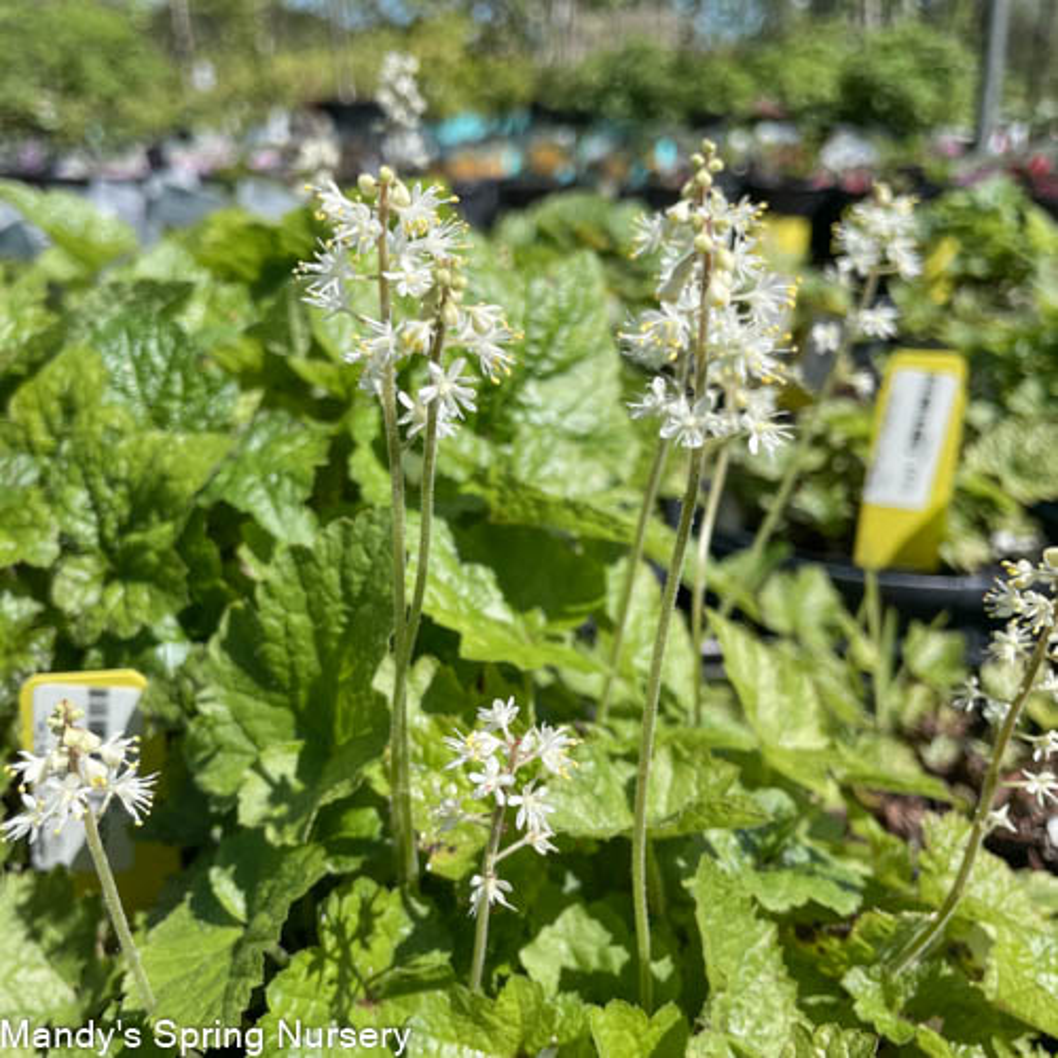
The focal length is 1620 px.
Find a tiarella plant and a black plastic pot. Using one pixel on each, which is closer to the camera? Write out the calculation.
Tiarella plant: at (697, 413), depth ≈ 38.9 cm
Black plastic pot: at (891, 585), depth ≈ 74.3 cm
Depths: 38.9 < 74.3
Closer: tiarella plant
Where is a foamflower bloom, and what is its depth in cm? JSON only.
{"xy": [417, 299], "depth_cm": 39.0}
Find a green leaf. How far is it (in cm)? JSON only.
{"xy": [297, 682], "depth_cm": 49.5}
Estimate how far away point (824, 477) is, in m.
0.84
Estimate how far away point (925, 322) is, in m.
1.02
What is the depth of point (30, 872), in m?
0.51
